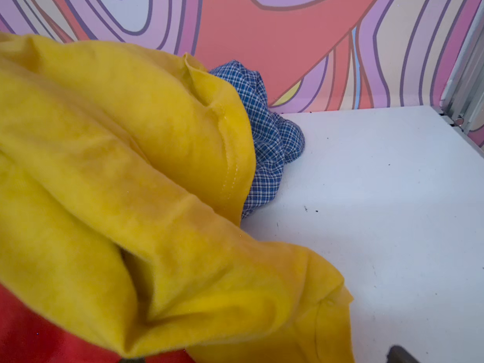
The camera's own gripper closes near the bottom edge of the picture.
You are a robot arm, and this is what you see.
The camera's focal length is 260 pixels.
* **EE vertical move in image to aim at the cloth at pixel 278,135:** up
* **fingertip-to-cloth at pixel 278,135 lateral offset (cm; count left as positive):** -2
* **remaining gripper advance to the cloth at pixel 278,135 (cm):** 19
